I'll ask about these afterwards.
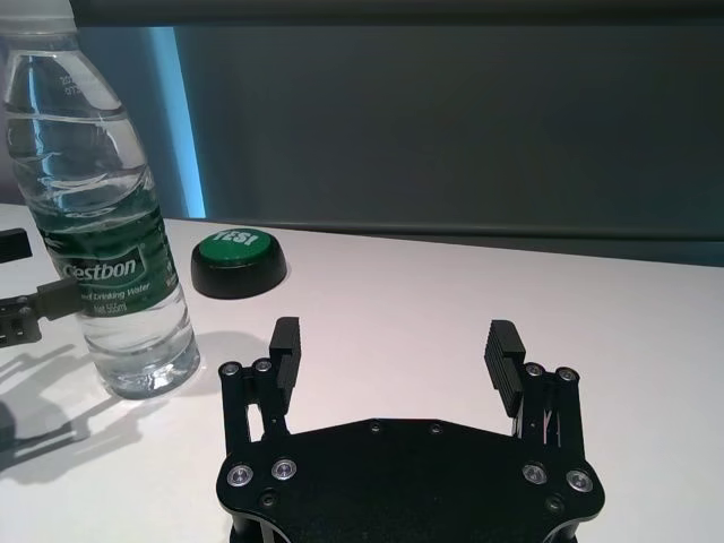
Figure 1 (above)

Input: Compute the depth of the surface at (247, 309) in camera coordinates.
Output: roughly 36.1 cm
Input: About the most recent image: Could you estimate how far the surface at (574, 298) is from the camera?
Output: roughly 37.2 cm
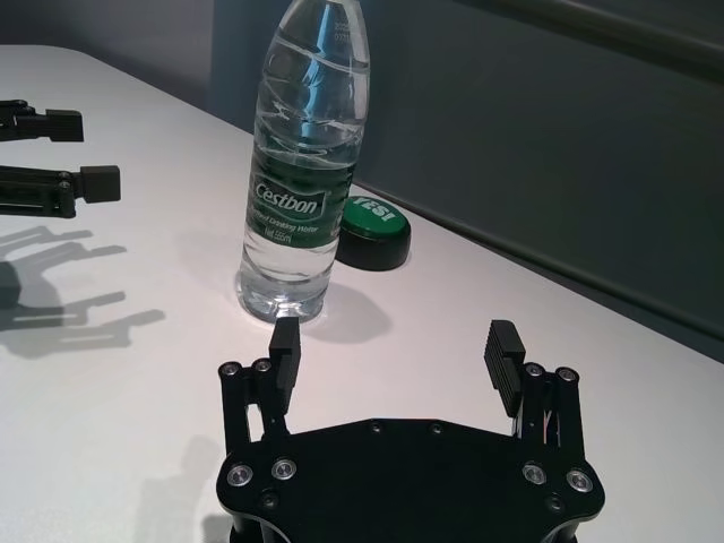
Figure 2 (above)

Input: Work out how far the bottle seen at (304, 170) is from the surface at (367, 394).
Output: roughly 13.6 cm
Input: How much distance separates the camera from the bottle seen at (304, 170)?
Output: roughly 23.2 cm
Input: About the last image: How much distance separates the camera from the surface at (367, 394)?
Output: roughly 26.9 cm
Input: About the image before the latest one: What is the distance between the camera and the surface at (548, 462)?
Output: roughly 10.2 cm
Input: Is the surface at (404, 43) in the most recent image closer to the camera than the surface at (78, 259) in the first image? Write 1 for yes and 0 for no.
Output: 0
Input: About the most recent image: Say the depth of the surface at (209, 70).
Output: roughly 60.7 cm
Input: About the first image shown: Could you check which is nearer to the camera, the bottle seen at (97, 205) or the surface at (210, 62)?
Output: the bottle seen at (97, 205)
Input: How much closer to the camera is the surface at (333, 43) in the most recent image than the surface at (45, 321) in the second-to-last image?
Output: 14.9 cm
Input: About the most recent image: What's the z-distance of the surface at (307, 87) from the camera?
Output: roughly 21.0 cm
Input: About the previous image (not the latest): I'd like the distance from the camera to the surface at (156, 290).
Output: roughly 25.5 cm
